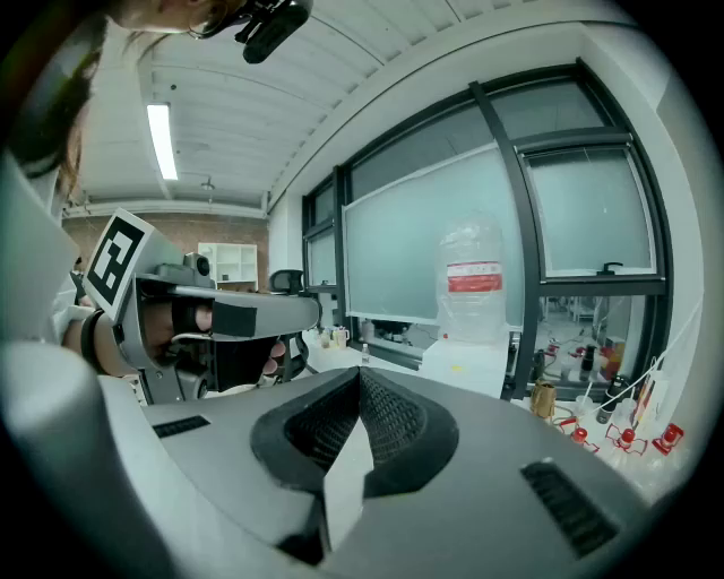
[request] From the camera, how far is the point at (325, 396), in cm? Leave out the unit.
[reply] 7.4
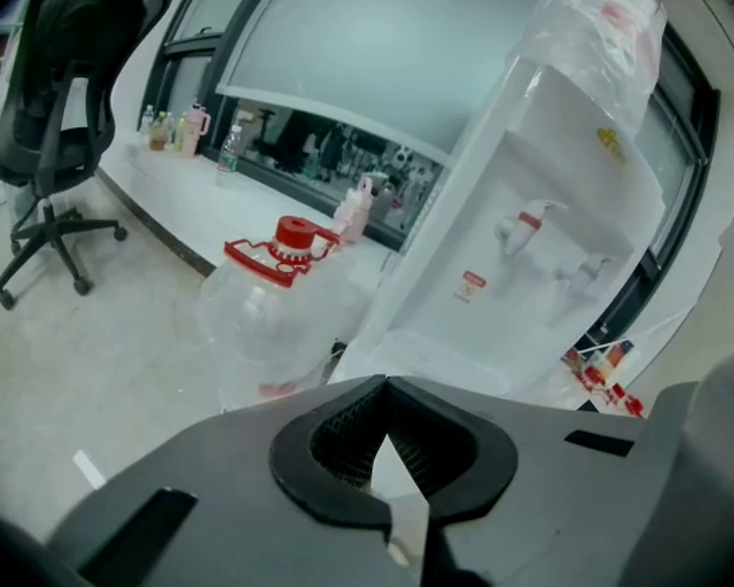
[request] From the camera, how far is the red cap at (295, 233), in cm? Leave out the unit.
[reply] 28.4
